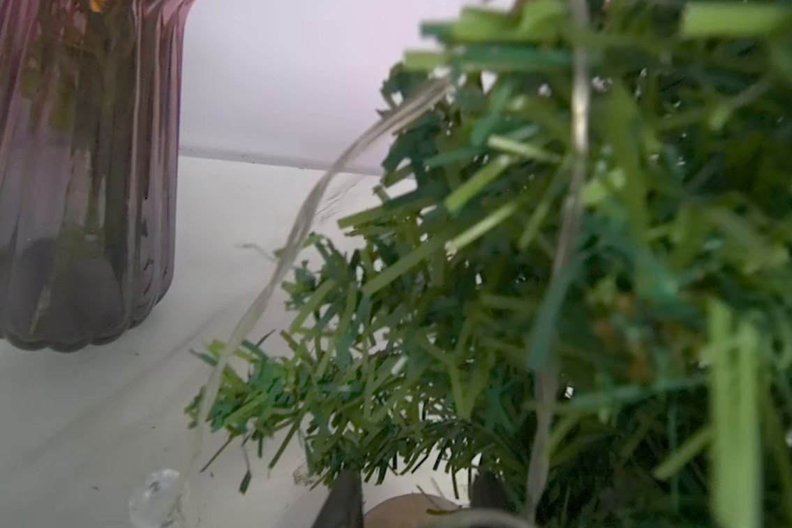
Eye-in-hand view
How far laterally do the gripper fingers have to travel to be aligned with the vase @ <70, 146>?

14.5 cm to the left.

How much further along its pointing direction must the tool tip go to reach the level of the vase @ <70, 146>?

12.4 cm.

up/down in my cam frame to face the vase @ <70, 146>

Up.

